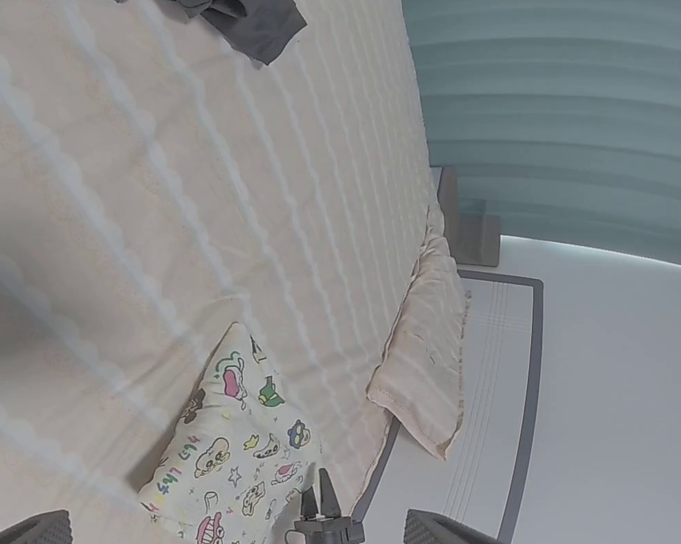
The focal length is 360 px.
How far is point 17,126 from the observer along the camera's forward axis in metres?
0.16

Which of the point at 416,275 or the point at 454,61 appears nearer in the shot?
the point at 416,275

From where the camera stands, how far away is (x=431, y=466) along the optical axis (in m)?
1.02

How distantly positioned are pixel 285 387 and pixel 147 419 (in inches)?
9.52

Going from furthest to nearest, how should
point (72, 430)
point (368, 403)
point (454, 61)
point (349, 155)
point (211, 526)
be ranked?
1. point (454, 61)
2. point (368, 403)
3. point (349, 155)
4. point (211, 526)
5. point (72, 430)

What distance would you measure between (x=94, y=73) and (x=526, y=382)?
1398 millimetres

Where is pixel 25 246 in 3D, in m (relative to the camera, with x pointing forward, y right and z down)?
(0.170, -0.193, -0.026)

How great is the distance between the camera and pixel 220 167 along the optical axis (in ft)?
1.12

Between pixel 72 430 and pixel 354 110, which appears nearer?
pixel 72 430

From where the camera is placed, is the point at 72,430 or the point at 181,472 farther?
the point at 181,472

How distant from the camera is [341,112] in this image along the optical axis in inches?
23.84

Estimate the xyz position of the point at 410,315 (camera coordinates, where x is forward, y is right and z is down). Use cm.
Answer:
(101.3, 19.7, 11.7)

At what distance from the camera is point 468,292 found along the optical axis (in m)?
1.55

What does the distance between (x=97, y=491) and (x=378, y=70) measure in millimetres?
924

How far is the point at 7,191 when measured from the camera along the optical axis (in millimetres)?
158

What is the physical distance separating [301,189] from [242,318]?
203mm

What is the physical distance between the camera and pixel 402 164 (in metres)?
0.99

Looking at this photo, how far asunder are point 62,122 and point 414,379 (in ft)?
3.01

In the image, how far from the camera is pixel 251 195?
0.39m

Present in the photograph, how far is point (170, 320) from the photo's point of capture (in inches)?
11.35

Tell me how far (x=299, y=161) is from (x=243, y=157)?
0.12 m

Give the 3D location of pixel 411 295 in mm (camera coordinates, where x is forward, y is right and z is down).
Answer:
(1067, 208, 63)

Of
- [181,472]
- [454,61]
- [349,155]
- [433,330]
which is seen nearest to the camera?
[181,472]
